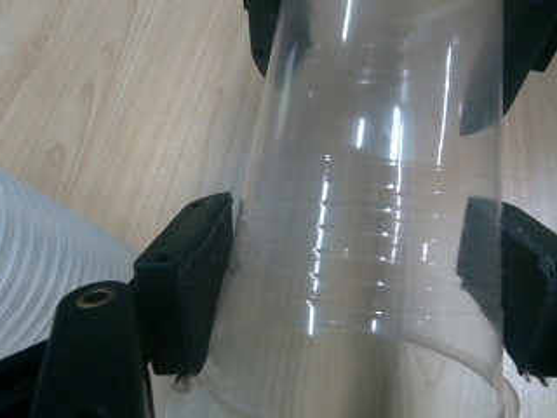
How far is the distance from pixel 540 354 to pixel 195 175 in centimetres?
17.7

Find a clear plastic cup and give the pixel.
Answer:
(371, 201)

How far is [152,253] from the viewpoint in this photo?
77 millimetres

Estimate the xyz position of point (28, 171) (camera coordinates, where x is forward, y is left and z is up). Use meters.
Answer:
(0.238, 0.147, 0.022)

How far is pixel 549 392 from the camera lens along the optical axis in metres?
0.131

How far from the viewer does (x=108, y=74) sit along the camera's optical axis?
0.262 metres

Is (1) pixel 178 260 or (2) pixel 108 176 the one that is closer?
(1) pixel 178 260

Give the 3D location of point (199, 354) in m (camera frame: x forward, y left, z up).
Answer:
(0.080, 0.016, -0.030)

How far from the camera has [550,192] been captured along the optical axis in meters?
0.165

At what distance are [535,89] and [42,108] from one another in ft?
0.979

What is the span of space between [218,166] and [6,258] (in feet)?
0.375

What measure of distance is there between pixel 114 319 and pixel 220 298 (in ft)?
0.099

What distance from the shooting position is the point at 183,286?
0.243ft

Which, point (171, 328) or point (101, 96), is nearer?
point (171, 328)

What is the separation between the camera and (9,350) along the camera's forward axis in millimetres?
120

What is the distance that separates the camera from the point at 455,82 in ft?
0.253

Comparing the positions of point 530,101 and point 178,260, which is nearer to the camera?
point 178,260

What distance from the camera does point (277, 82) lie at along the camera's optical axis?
8.8cm
